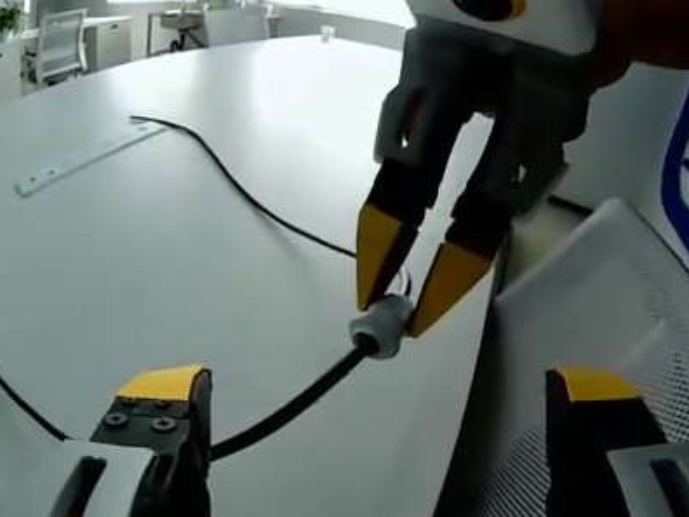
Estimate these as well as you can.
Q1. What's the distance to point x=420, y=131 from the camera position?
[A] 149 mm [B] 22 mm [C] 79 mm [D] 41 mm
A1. A

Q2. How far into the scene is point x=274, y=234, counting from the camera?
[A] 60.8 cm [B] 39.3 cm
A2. B

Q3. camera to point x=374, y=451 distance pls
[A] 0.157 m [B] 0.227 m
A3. B

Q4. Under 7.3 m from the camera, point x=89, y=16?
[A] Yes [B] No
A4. A

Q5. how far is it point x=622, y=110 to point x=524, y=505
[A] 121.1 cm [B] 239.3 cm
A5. B

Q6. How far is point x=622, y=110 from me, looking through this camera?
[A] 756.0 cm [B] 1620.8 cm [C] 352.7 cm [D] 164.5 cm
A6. D

